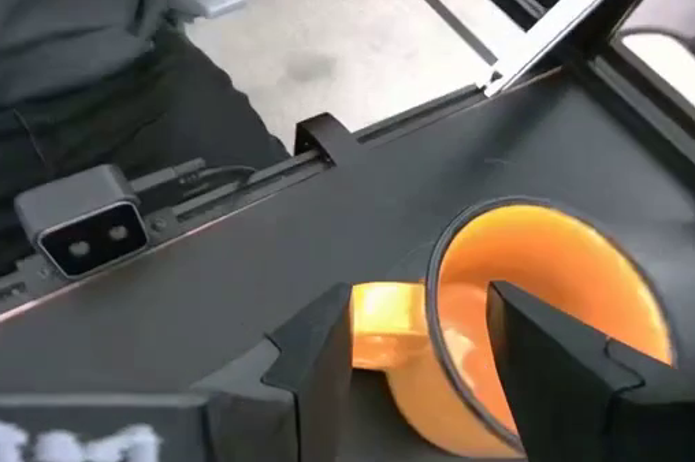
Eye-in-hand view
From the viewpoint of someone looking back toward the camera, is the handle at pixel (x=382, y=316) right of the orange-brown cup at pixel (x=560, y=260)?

yes

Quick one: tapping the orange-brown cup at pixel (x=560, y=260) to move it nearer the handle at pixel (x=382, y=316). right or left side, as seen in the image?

right

